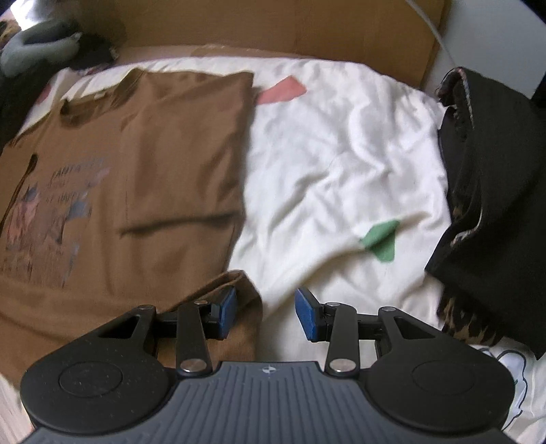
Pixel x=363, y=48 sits 31.1 centimeters from the camera.
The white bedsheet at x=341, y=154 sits 24.9 centimeters from the camera.
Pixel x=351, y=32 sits 29.4 centimeters from the camera.
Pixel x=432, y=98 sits 30.2 centimeters from the camera.
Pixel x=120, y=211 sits 22.2 centimeters from the camera.
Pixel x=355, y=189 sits 23.1 centimeters from the camera.
